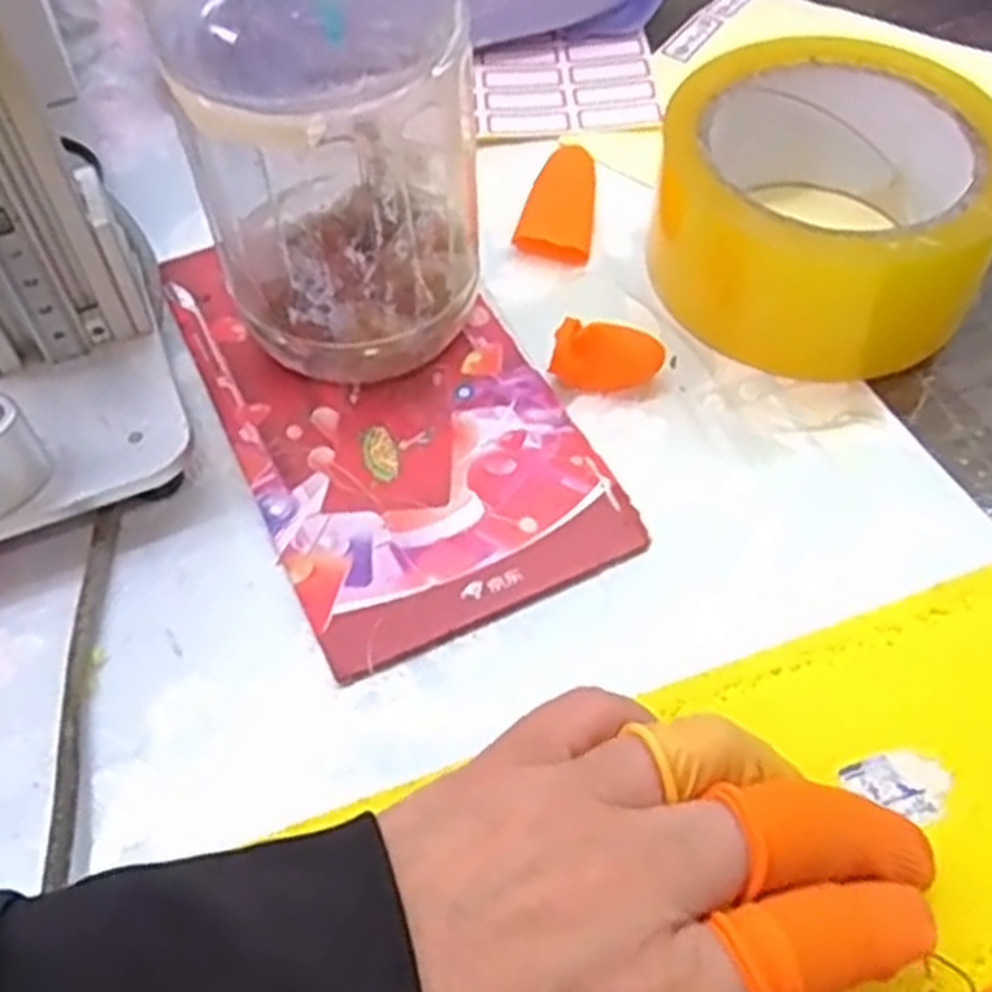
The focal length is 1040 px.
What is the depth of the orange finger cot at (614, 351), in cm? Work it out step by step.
Opposite edges: (552, 350), (663, 365)
Physical span ~ 3.3 cm
Apparent span = sqrt((663 - 552)**2 + (365 - 350)**2) = 112 px
Depth = focal length * physical span / apparent span = 1040 * 3.3 / 112 = 30.6 cm
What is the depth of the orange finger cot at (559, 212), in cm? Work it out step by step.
Opposite edges: (578, 145), (547, 259)
Physical span ~ 4.0 cm
Apparent span = sqrt((578 - 547)**2 + (259 - 145)**2) = 118 px
Depth = focal length * physical span / apparent span = 1040 * 4.0 / 118 = 35.3 cm
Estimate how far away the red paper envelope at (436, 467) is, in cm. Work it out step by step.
Opposite edges: (212, 250), (400, 661)
Physical span ~ 13.6 cm
Apparent span = sqrt((400 - 212)**2 + (661 - 250)**2) = 452 px
Depth = focal length * physical span / apparent span = 1040 * 13.6 / 452 = 31.3 cm
